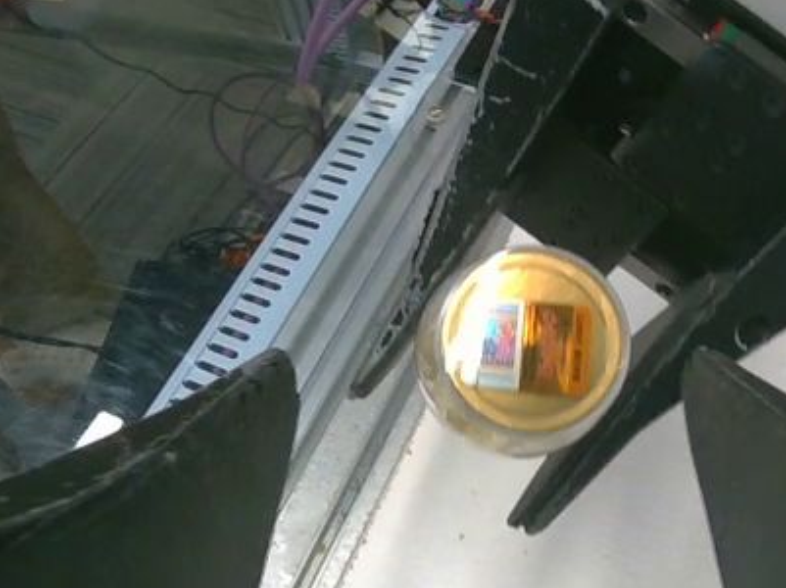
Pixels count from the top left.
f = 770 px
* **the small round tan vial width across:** 0.04 m
